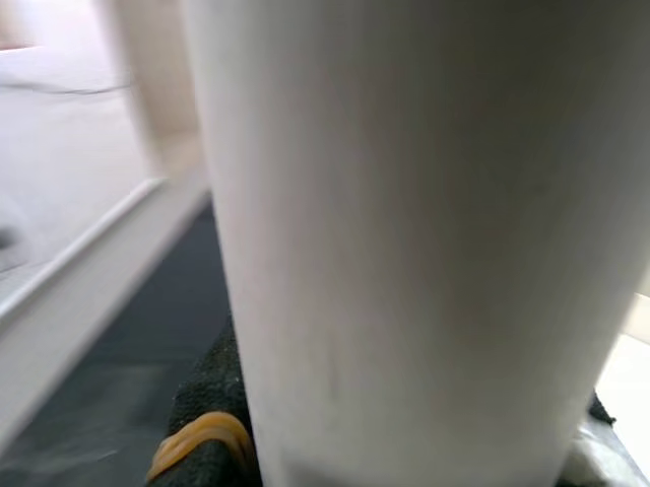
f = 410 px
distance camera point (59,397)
0.258 m
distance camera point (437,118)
0.037 m
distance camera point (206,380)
0.067 m
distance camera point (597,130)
0.038 m
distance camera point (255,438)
0.064 m
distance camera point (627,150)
0.040 m
